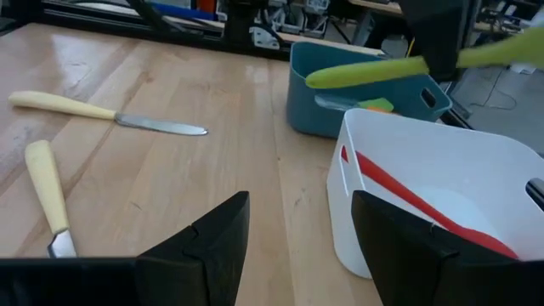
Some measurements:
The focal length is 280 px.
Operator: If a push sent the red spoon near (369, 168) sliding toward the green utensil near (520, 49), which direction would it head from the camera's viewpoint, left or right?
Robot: right
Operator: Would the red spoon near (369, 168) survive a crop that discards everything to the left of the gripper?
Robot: yes
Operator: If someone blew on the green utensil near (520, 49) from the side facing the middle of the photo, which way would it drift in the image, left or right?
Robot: right
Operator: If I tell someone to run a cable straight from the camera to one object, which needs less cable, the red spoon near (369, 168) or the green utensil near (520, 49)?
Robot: the green utensil
